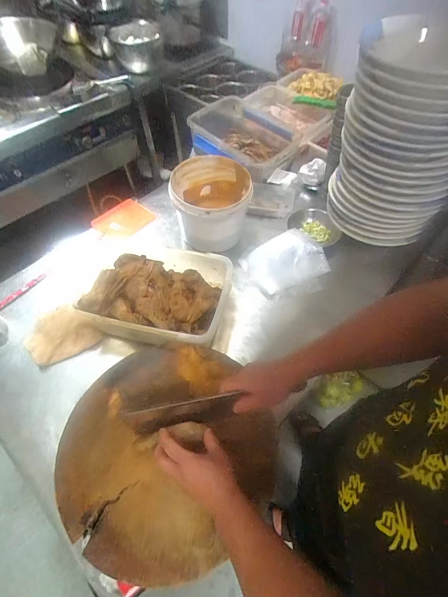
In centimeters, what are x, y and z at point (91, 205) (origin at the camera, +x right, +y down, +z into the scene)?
(-74.5, -51.6, 173.8)

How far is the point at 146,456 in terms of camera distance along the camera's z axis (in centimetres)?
53.1

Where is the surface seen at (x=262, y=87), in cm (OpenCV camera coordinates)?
(15.1, -81.2, 121.7)

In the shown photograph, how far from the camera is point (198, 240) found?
87.7 cm

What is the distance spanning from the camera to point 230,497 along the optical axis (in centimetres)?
40.7

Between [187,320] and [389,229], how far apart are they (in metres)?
0.57

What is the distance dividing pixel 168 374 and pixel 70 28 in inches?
73.06

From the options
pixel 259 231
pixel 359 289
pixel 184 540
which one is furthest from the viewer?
pixel 259 231

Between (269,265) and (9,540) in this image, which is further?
(9,540)

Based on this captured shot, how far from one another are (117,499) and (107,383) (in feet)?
0.71

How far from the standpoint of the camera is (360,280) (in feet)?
2.79

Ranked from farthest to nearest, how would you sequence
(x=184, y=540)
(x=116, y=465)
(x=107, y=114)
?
(x=107, y=114) → (x=116, y=465) → (x=184, y=540)

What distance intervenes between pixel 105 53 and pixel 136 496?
189.1cm

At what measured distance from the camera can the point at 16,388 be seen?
0.66 metres

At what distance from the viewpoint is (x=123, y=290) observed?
2.409 feet

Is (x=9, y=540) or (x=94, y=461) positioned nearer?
(x=94, y=461)

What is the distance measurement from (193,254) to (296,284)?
300mm

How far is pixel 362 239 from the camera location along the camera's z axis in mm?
833

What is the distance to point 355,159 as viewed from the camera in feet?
2.36

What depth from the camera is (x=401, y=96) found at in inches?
22.46

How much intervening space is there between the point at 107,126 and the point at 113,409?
1.39 m

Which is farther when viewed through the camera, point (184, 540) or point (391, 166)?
point (391, 166)

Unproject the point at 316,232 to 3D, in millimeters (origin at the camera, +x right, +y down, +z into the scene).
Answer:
(289, -203, 946)
